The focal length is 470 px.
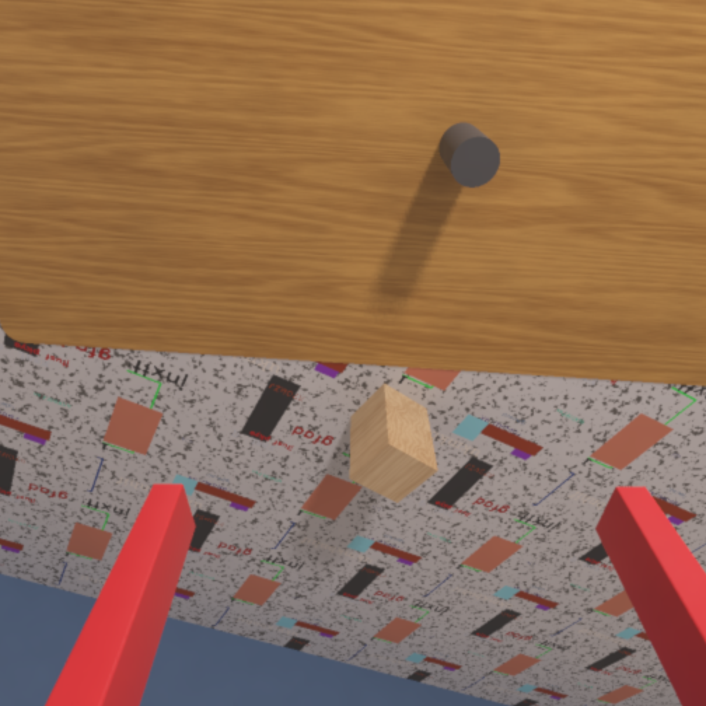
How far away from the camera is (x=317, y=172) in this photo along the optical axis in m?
0.259

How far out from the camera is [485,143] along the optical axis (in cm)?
21.3

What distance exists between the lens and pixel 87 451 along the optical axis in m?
0.391

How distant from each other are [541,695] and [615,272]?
64.8 cm

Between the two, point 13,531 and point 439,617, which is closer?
point 13,531

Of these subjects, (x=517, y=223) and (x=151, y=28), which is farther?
(x=517, y=223)

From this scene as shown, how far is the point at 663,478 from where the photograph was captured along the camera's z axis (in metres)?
0.403

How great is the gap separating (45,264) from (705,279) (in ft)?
1.363

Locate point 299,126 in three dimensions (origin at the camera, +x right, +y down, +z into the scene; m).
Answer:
(-0.029, -0.121, 0.245)

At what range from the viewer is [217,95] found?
0.237 m

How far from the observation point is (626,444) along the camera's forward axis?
38.0 centimetres

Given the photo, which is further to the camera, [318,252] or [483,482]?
[483,482]

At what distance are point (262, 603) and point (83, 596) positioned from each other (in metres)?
0.199

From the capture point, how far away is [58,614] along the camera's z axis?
0.499 meters

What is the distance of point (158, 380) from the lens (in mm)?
346

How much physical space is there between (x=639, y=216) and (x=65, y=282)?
1.166ft

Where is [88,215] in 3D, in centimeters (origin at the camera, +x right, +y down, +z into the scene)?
(-15.7, -8.2, 27.3)
